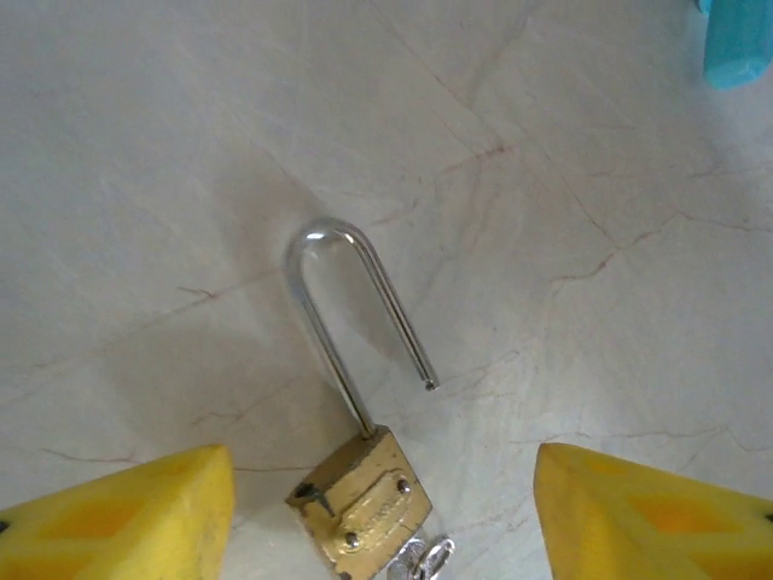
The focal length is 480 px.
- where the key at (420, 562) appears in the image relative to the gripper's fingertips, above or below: below
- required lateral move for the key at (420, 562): right
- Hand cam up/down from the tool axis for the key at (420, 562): down
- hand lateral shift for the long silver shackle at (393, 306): right: 3 mm
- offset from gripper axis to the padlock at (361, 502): left: 5 mm, down: 20 mm
